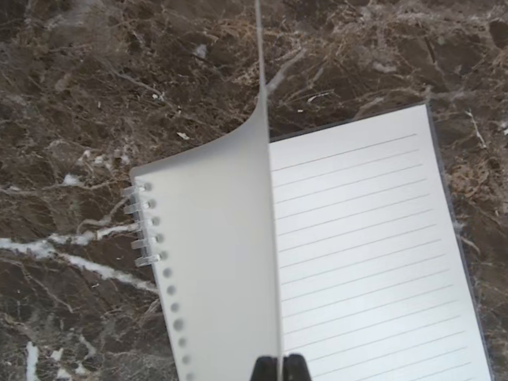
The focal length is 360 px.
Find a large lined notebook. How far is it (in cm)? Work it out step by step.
Position in the image: (362, 298)
Opposite edges: (174, 354), (467, 284)
Size in the image = √((467 - 174)² + (354 - 284)²) = 301 px
Actual size ≈ 18.0 cm
Depth = focal length · actual size / size in the image = 360 · 18.0 / 301 = 21.5 cm
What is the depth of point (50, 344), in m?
0.207
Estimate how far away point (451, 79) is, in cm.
23.2
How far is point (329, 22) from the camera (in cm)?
22.8
